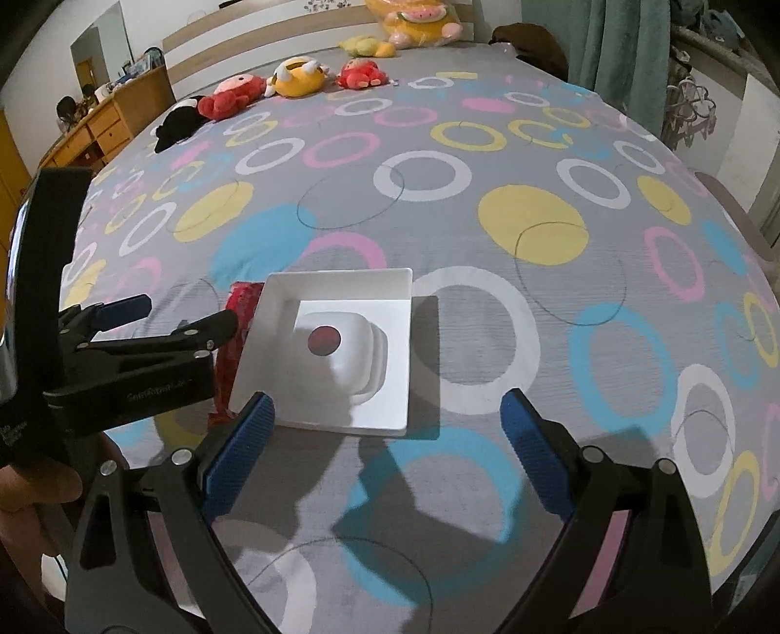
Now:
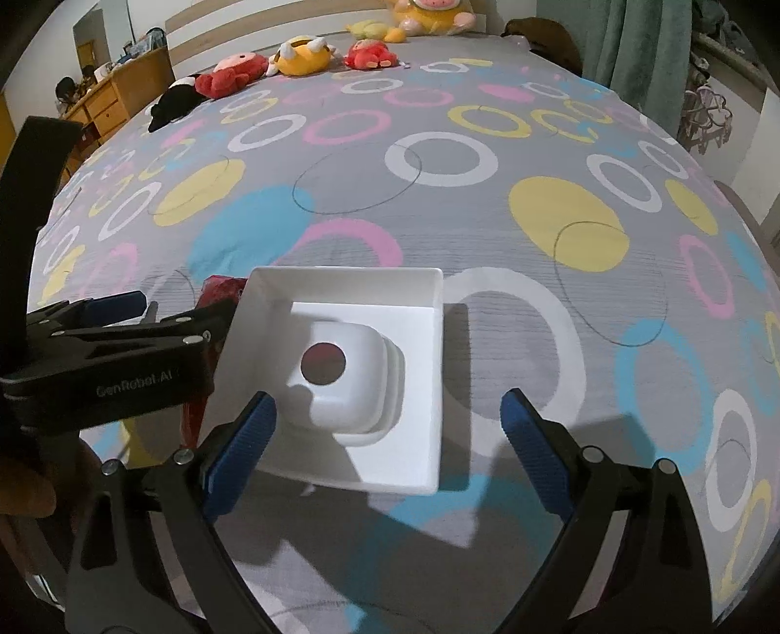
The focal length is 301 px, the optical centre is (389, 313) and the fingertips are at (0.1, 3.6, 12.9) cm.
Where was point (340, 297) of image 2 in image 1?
[336, 294]
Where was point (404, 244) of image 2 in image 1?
[388, 251]
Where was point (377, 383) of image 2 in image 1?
[365, 356]
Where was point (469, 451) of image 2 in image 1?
[439, 408]
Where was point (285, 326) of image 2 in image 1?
[295, 317]
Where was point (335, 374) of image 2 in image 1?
[333, 349]
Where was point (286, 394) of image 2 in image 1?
[297, 365]
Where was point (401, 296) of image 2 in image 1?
[383, 291]
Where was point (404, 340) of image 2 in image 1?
[385, 324]
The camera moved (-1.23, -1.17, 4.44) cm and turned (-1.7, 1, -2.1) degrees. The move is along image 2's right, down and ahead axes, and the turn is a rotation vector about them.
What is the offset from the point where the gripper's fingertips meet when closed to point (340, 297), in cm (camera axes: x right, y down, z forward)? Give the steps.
Same point in image 1: (336, 294)
Lens distortion: small
With the camera's turn undone = (336, 294) rotated by (1.7, -1, 2.1) degrees = (331, 283)
Shift in y = 283 - 297 = -14 px
Pixels from centre = 283 - 313 = -30 px
Depth = (focal length * move down - pixels from centre * move ahead) / shift = (301 * (-1.17) - (-30) * 4.44) / (-14) = (-352.17 - (-133.2)) / (-14) = -218.97 / (-14) = 15.6 cm
Right of the camera = (x - centre x) * depth / focal length = (340 - 389) * 15.6 / 301 = -2.5 cm
Down from the camera = (y - centre y) * depth / focal length = (297 - 313) * 15.6 / 301 = -0.8 cm
From the fingertips = (right, down, depth) - fingertips = (-2.5, -0.8, 15.6) - (0.1, 3.6, 12.9) = (-2.6, -4.4, 2.7) cm
If I closed now, would that point be between the fingertips? no
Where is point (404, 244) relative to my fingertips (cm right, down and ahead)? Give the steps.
Same point in image 1: (388, 251)
Lens distortion: small
With the camera's turn undone = (388, 251) rotated by (1.7, -1, 2.1) degrees = (385, 242)
Shift in x = 385 - 404 = -19 px
Pixels from centre = 385 - 389 = -4 px
Depth = (focal length * move right - pixels from centre * move ahead) / shift = (301 * (-1.23) - (-4) * 4.44) / (-19) = (-370.23 - (-17.76)) / (-19) = -352.47 / (-19) = 18.6 cm
Right of the camera = (x - centre x) * depth / focal length = (404 - 389) * 18.6 / 301 = 0.9 cm
Down from the camera = (y - centre y) * depth / focal length = (244 - 313) * 18.6 / 301 = -4.3 cm
From the fingertips = (right, down, depth) - fingertips = (0.9, -4.3, 18.6) - (0.1, 3.6, 12.9) = (0.8, -7.9, 5.7) cm
If I closed now, would that point be between the fingertips? no
